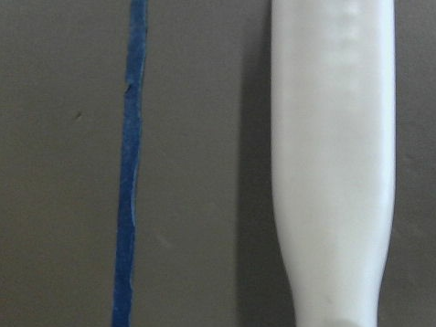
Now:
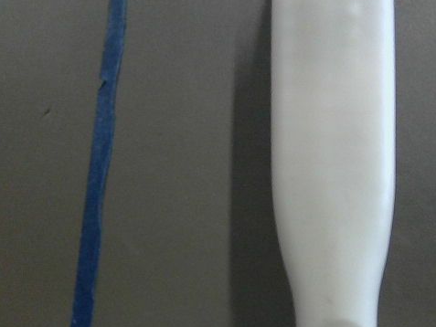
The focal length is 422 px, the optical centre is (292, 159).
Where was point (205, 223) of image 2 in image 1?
[230, 218]
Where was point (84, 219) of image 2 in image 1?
[119, 216]
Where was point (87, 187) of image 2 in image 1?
[120, 186]
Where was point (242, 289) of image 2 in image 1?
[267, 278]
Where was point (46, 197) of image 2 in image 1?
[83, 196]
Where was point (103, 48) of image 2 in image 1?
[127, 52]
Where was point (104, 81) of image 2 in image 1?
[130, 85]
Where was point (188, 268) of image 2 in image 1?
[217, 259]
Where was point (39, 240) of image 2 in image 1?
[79, 235]
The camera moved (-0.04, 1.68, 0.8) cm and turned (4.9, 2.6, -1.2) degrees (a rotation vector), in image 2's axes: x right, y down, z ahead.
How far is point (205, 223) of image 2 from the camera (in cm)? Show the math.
Same point in image 1: (230, 218)
Lens distortion: small
Without the rotation = (230, 218) rotated by (-4.9, -2.6, 1.2) degrees = (208, 254)
Shift in y = 254 - 223 = 31 px
Pixels from centre = 254 - 159 = 95 px
Depth = (focal length × move down - pixels from centre × move ahead) / shift = (422 × 1.68 - 95 × 0.8) / 31 = (708.96 - 76) / 31 = 632.96 / 31 = 20.4 cm
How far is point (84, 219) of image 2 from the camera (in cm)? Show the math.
Same point in image 1: (119, 216)
Lens distortion: small
Without the rotation = (119, 216) rotated by (-4.9, -2.6, 1.2) degrees = (92, 251)
Shift in y = 251 - 219 = 32 px
Pixels from centre = 251 - 159 = 92 px
Depth = (focal length × move down - pixels from centre × move ahead) / shift = (422 × 1.68 - 92 × 0.8) / 32 = (708.96 - 73.6) / 32 = 635.36 / 32 = 19.9 cm
